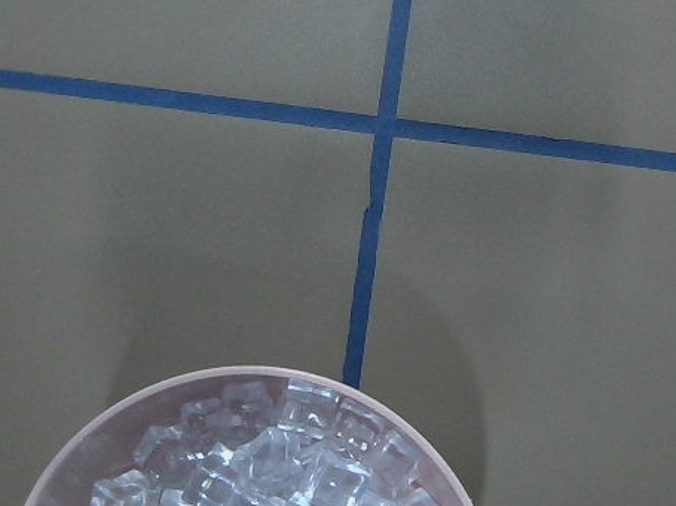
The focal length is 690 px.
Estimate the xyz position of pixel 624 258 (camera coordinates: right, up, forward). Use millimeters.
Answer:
(155, -3, 363)

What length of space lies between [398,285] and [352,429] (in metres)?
0.09

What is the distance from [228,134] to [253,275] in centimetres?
7.8

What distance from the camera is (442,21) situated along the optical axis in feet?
1.23

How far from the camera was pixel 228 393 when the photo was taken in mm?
324

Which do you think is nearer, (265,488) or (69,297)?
(265,488)

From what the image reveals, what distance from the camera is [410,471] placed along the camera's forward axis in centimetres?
31.7

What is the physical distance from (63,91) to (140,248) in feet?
0.32

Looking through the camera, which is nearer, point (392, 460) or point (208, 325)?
point (392, 460)

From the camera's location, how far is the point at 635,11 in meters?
0.37

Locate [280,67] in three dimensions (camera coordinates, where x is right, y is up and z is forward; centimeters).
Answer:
(-3.1, 10.2, 38.0)

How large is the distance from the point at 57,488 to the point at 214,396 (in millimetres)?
75

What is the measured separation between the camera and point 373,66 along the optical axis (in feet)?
1.23

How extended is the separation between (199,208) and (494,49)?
0.18 m

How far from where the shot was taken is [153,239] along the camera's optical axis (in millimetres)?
382

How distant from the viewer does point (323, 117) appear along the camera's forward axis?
1.237ft

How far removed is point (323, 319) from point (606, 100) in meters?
0.20

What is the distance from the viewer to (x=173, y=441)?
332 mm

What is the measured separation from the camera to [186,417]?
0.33m

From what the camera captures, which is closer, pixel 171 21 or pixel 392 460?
pixel 392 460

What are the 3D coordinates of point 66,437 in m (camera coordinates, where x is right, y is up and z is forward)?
(-0.148, -0.101, 0.383)
